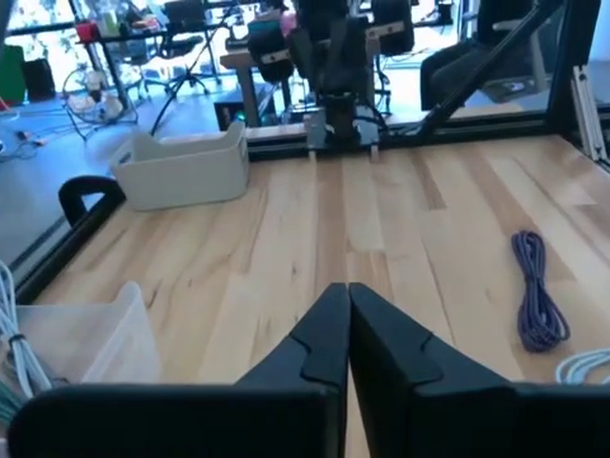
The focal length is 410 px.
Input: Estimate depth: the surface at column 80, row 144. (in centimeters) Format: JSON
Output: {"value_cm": 364}
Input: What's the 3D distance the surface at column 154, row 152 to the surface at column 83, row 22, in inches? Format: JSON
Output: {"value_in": 141}
